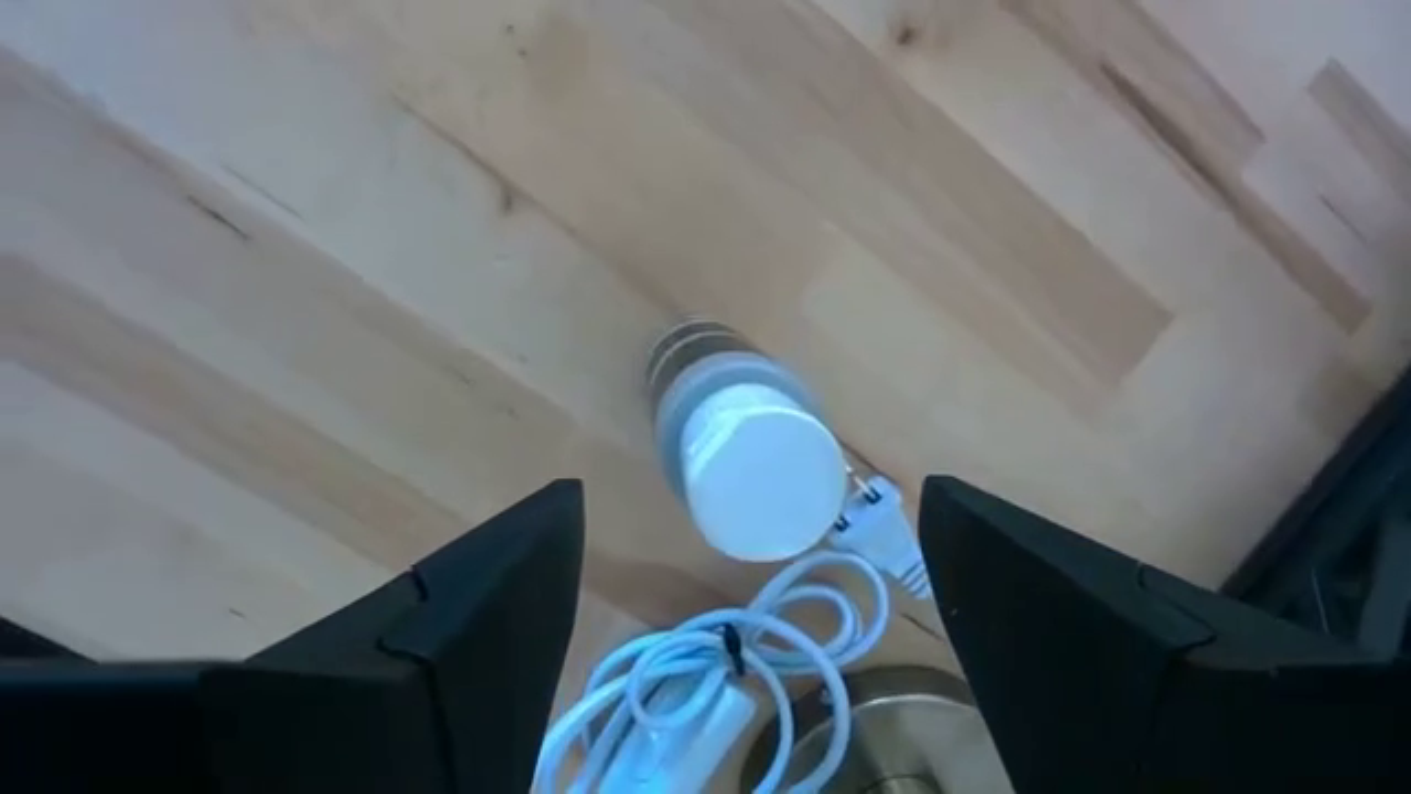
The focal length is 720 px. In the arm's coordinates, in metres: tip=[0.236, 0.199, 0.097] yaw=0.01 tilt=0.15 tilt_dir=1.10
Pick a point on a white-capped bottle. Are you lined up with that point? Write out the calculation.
White-capped bottle: at (746, 459)
Spot straight below the gripper: (761, 486)
Gap right in the picture ≈ -0.003 m
Gap up in the picture ≈ 0.004 m
Picture right, in the arm's axes = (cos(yaw), sin(yaw)) = (cos(0.01), sin(0.01)) = (1.000, 0.010)
Picture up, in the arm's axes = (-sin(yaw), cos(yaw)) = (-0.010, 1.000)
Move = gap right · picture right + gap up · picture up = -0.003 · (1.000, 0.010) + 0.004 · (-0.010, 1.000) = (-0.003, 0.004) m
New position = tip + move = (0.236, 0.199) + (-0.003, 0.004) = (0.233, 0.203) m
Length of the move = √((-0.003)² + 0.004²) = 0.005 m
Lined up (within 0.02 m)? 0.005 < 0.02, so yes
